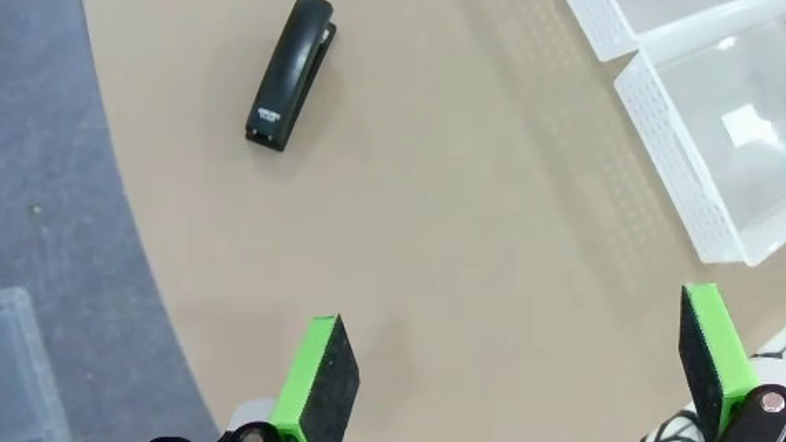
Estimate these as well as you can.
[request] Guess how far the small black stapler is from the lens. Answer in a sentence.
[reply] The estimated depth of the small black stapler from the camera is 437mm.
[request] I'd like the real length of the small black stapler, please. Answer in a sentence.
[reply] The estimate for the length of the small black stapler is 119mm.
